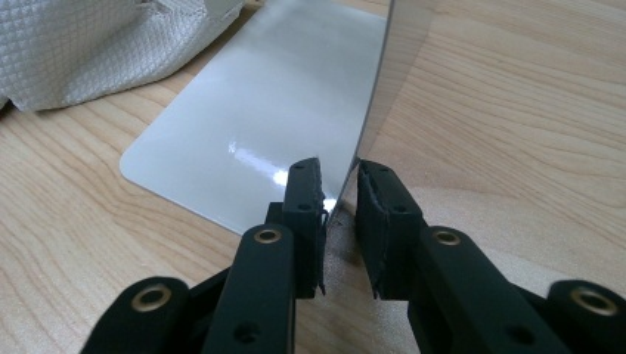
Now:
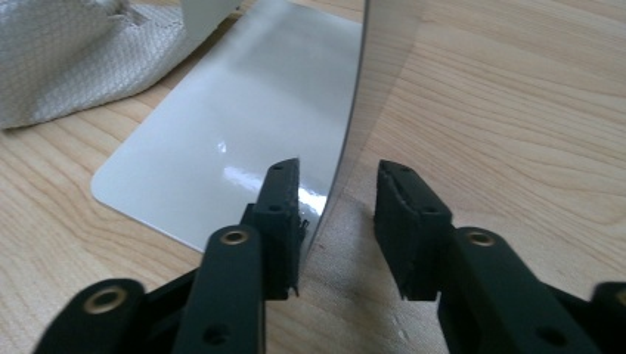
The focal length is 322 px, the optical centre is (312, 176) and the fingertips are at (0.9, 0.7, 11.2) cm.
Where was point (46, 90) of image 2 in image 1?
[77, 74]
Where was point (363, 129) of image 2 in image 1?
[379, 114]
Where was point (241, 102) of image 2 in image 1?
[261, 88]
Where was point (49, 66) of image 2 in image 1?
[82, 51]
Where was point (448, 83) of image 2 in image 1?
[462, 72]
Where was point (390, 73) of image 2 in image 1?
[404, 61]
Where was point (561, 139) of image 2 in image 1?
[575, 126]
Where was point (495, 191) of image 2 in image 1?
[509, 174]
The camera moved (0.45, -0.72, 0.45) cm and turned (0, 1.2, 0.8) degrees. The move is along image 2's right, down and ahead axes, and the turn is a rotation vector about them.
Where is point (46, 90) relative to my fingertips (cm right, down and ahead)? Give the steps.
Same point in image 1: (77, 74)
Lens distortion: small
With the camera's turn undone = (77, 74) rotated by (0, -1.2, -0.8) degrees = (65, 76)
Parallax in x = 65 - 46 = 19 px
Pixels from centre = 65 - 312 = -247 px
Depth = (focal length * move right - pixels from centre * move ahead) / parallax = (322 * 0.45 - (-247) * 0.45) / 19 = (144.9 - (-111.15)) / 19 = 256.05 / 19 = 13.5 cm
Right of the camera ~ -11.3 cm
Down from the camera ~ -3.7 cm
Offset = (right, down, depth) - fingertips = (-11.3, -3.7, 13.5) - (0.9, 0.7, 11.2) = (-12.2, -4.4, 2.3) cm
Would closing now pinch that exact spot? no
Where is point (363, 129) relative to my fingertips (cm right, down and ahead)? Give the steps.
Same point in image 1: (379, 114)
Lens distortion: small
With the camera's turn undone = (379, 114) rotated by (0, -1.2, -0.8) degrees = (371, 113)
Parallax in y = 113 - 129 = -16 px
Pixels from centre = 113 - 176 = -63 px
Depth = (focal length * move down - pixels from centre * move ahead) / parallax = (322 * (-0.72) - (-63) * 0.45) / (-16) = (-231.84 - (-28.35)) / (-16) = -203.49 / (-16) = 12.7 cm
Right of the camera = (x - centre x) * depth / focal length = (363 - 312) * 12.7 / 322 = 2.0 cm
Down from the camera = (y - centre y) * depth / focal length = (129 - 176) * 12.7 / 322 = -1.9 cm
Offset = (right, down, depth) - fingertips = (2.0, -1.9, 12.7) - (0.9, 0.7, 11.2) = (1.1, -2.6, 1.5) cm
Would closing now pinch that exact spot? no
